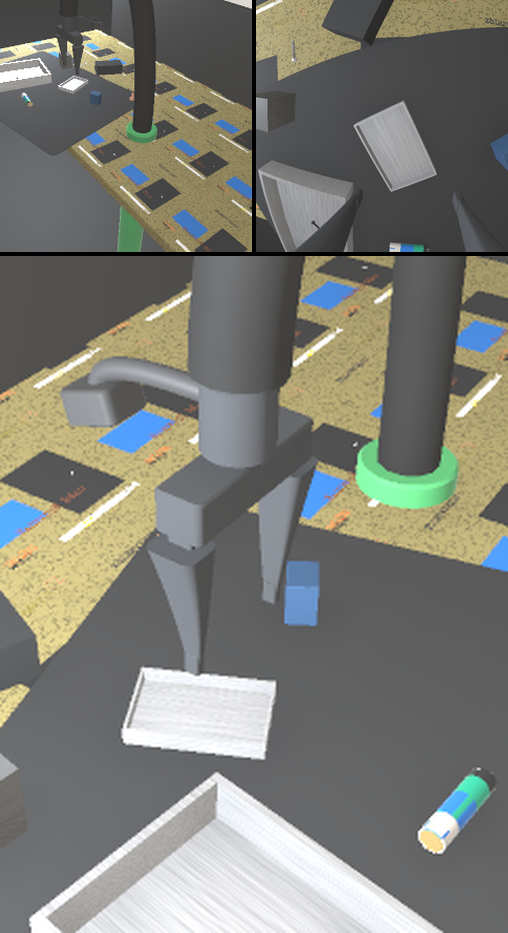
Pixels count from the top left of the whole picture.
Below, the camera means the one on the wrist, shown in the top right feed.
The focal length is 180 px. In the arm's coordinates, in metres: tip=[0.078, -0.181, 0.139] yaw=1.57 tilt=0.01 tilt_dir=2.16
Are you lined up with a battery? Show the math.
Battery: at (409, 249)
Where the gripper would land: (409, 160)
Offset right in the image: about 0.006 m
Offset up in the image: about -0.159 m
Image right, in the arm's axes = (cos(yaw), sin(yaw)) = (cos(1.57), sin(1.57)) = (0.001, 1.000)
Image up, in the arm's axes = (-sin(yaw), cos(yaw)) = (-1.000, 0.001)
Move = offset right * image right + offset up * image up = 0.006 * (0.001, 1.000) + (-0.159) * (-1.000, 0.001) = (0.159, 0.006) m
Target = tip + move = (0.078, -0.181) + (0.159, 0.006) = (0.237, -0.175) m
Distance to move = sqrt(0.159^2 + 0.006^2) = 0.159 m
Lined up (within 0.02 m)? 0.159 >= 0.02, so no
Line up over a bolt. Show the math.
Bolt: at (293, 52)
Where the gripper would land: (409, 160)
Offset right in the image: about -0.148 m
Offset up in the image: about 0.136 m
Image right, in the arm's axes = (cos(yaw), sin(yaw)) = (cos(1.57), sin(1.57)) = (0.001, 1.000)
Image up, in the arm's axes = (-sin(yaw), cos(yaw)) = (-1.000, 0.001)
Move = offset right * image right + offset up * image up = -0.148 * (0.001, 1.000) + 0.136 * (-1.000, 0.001) = (-0.136, -0.148) m
Target = tip + move = (0.078, -0.181) + (-0.136, -0.148) = (-0.058, -0.329) m
Distance to move = sqrt((-0.136)^2 + (-0.148)^2) = 0.201 m
Lined up to begin with (within 0.02 m)? 0.201 >= 0.02, so no
